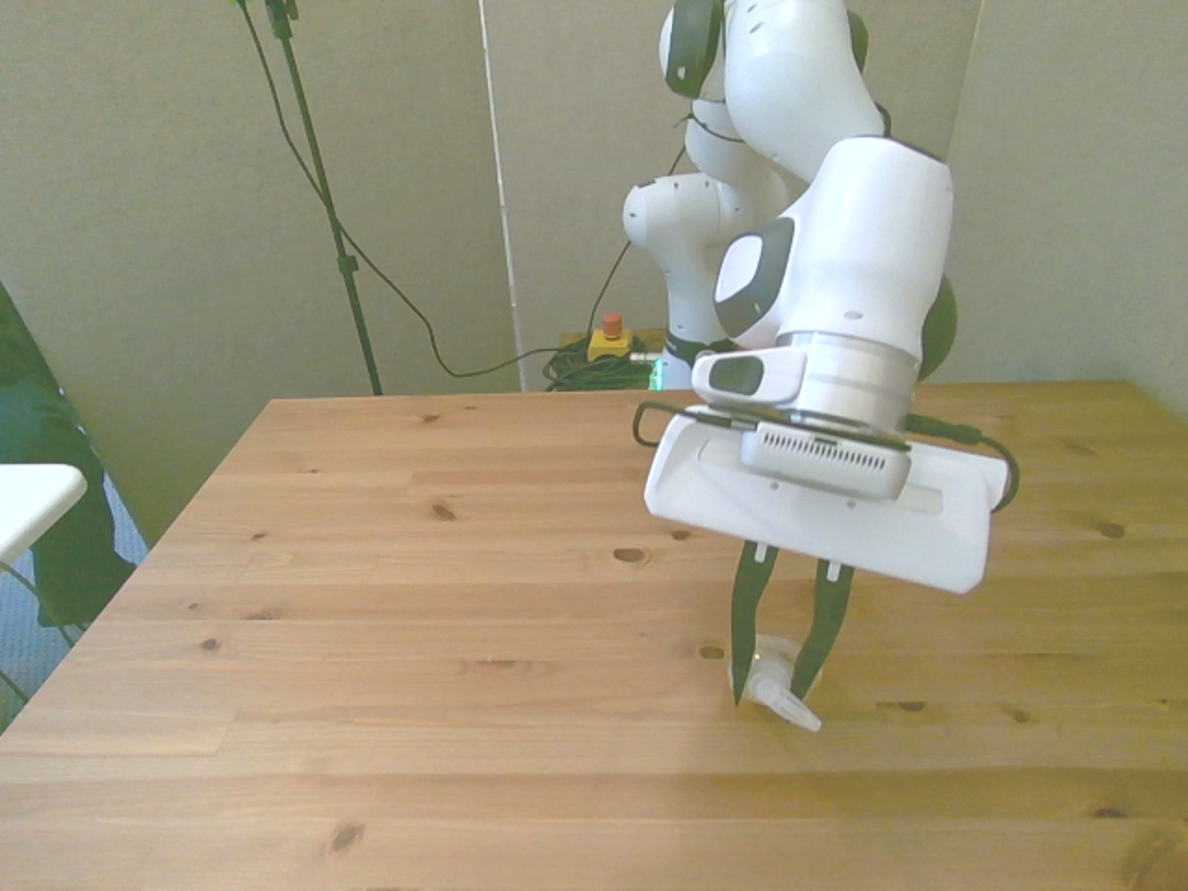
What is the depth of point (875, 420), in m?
0.406
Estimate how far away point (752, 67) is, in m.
0.588
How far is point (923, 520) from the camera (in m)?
0.410
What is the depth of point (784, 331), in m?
0.435
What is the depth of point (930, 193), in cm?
40.6
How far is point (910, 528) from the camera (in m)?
0.412
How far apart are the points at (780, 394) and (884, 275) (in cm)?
8.5
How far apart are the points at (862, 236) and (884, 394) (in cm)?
8.9
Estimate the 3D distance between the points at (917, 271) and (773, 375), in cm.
9.6
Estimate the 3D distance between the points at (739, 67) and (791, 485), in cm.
37.0
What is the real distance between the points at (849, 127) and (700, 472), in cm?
33.3
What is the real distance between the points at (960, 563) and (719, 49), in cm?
47.9
